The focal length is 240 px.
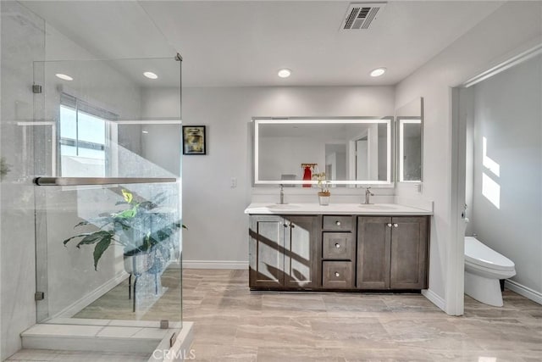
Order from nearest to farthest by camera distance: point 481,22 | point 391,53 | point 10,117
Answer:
point 10,117
point 481,22
point 391,53

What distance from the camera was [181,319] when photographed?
1729 millimetres

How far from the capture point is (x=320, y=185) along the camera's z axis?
9.71 feet

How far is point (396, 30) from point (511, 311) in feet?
8.54

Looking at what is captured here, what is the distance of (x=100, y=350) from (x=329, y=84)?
316 centimetres

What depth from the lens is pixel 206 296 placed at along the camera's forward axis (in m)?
2.38

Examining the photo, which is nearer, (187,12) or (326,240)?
(187,12)

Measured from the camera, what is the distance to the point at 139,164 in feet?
5.40

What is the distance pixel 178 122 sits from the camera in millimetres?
1877

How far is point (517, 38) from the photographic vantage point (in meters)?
1.53

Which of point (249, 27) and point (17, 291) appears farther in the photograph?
point (249, 27)

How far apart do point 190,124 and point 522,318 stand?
380cm

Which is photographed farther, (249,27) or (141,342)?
(249,27)

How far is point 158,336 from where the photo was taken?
5.09ft

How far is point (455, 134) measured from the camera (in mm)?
2055

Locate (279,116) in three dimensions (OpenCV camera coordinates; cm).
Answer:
(10, -80, 300)

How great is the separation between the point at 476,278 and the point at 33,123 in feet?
12.1

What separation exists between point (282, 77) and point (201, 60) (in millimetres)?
891

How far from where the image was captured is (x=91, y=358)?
1400 mm

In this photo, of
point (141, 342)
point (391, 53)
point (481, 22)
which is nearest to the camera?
point (141, 342)

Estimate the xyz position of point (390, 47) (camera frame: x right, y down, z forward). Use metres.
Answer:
(1.06, -1.17, 2.12)

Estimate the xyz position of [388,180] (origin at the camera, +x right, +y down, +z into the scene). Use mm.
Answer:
(1453, -10, 2977)

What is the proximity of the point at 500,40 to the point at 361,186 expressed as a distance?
5.74 feet
